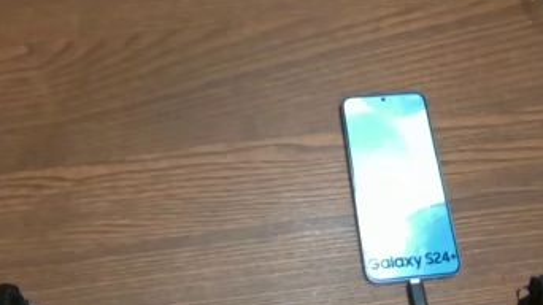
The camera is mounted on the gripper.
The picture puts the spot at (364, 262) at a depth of 40.4 cm.
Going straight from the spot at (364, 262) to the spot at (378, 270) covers 1.2 cm.
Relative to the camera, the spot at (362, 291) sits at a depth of 40.3 cm.
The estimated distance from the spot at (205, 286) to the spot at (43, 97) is 21.8 cm.
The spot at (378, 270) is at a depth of 40.1 cm.
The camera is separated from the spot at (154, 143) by 44.0 cm.
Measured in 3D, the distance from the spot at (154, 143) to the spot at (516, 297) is 31.7 cm.
